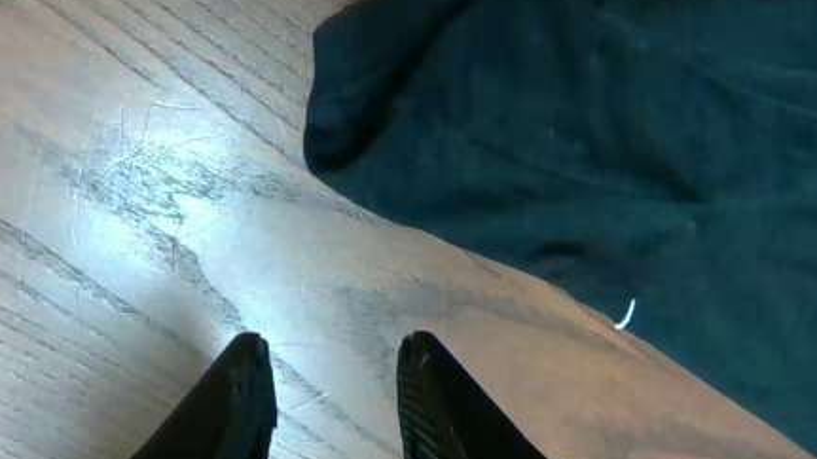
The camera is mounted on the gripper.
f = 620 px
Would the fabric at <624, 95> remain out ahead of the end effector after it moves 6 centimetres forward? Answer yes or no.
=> yes
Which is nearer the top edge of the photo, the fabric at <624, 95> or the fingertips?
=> The fabric at <624, 95> is closer to the top edge than the fingertips.
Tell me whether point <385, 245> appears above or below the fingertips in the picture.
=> In the picture, point <385, 245> is above the fingertips.
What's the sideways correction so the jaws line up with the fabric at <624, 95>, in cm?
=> 10 centimetres to the right to line up with the fabric at <624, 95>.
